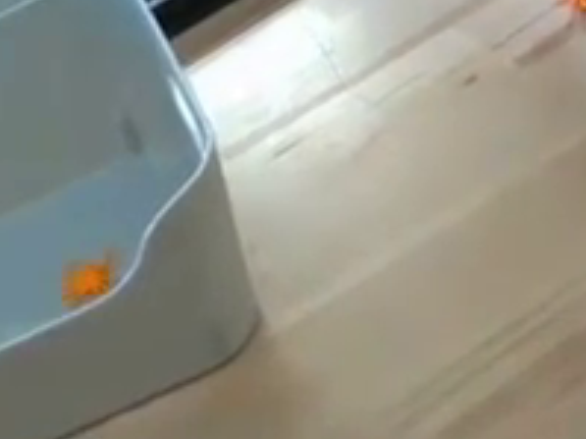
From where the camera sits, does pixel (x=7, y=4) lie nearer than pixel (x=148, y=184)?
No.
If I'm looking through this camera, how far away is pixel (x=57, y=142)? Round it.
I'd estimate 15 in.
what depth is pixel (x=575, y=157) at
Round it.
The depth is 14 in.
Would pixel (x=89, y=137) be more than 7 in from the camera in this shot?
Yes.
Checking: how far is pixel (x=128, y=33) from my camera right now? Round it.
Around 14 in.
